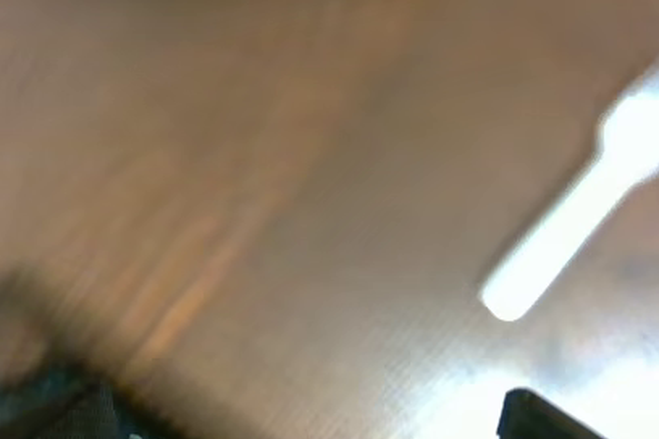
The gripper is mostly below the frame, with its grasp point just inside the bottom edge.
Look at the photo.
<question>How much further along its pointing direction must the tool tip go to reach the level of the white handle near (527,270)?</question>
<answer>20.2 cm.</answer>
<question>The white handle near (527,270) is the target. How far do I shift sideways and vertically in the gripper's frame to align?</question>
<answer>Right: 13.2 cm, then down: 7.8 cm.</answer>
